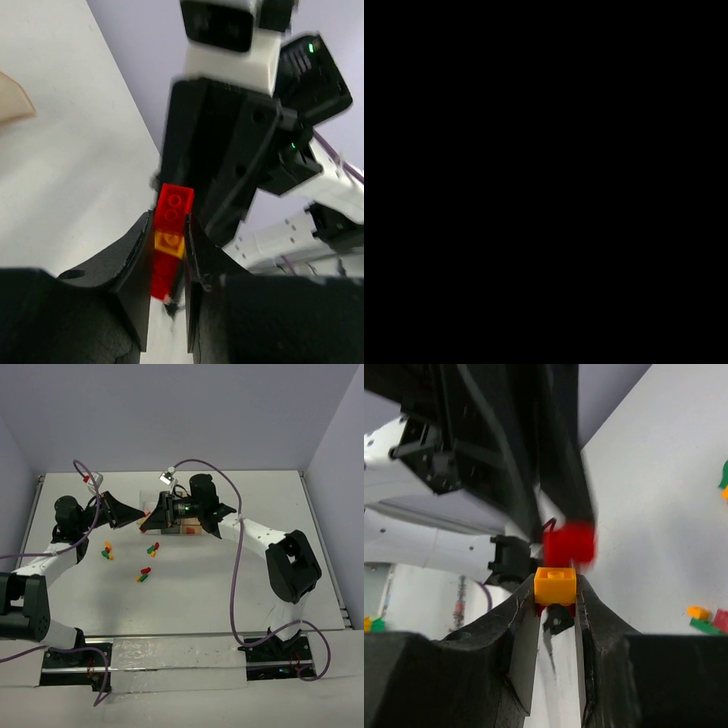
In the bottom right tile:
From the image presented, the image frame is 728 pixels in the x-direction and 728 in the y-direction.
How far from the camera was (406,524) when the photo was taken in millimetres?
449

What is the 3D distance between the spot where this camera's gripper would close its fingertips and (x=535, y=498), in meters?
0.06

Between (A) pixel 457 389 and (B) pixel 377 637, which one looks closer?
(B) pixel 377 637

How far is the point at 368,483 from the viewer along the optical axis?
0.998ft

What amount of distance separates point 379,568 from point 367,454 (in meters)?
2.52

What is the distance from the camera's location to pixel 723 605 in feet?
0.97

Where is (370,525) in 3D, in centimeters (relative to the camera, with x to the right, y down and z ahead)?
(-23.5, -2.8, 41.4)

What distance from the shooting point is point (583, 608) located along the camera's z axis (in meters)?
0.10

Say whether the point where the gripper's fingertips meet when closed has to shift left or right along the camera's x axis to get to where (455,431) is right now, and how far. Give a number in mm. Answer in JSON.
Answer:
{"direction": "left", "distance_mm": 50}

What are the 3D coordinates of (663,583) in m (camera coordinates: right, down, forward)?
(0.149, 0.047, 0.369)

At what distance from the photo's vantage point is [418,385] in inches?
8.49

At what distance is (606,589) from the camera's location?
460mm

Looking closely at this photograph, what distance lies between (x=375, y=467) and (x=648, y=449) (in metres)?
0.37

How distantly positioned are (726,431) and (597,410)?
31.4 cm

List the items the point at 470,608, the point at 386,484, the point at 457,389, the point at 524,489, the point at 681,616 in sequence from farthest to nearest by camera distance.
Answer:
the point at 470,608 > the point at 681,616 > the point at 386,484 > the point at 457,389 > the point at 524,489

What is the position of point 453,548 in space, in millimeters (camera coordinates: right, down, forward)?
(-138, 4, 461)

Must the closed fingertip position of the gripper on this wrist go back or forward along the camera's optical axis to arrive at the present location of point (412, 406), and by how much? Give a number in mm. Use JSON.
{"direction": "forward", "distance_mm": 82}

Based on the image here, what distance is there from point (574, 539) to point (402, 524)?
1.324 ft

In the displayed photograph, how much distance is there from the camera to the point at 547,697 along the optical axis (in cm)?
46.6

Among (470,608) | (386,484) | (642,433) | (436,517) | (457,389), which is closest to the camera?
(457,389)

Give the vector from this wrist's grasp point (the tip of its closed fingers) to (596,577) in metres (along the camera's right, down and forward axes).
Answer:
(0.077, 0.034, 0.338)

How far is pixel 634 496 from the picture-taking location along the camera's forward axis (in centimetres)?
45.5

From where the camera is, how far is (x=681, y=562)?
1.153 feet

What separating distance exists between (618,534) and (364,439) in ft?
1.13

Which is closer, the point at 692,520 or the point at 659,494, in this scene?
the point at 692,520

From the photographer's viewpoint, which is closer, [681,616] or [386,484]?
[386,484]

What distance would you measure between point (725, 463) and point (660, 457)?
0.400 feet
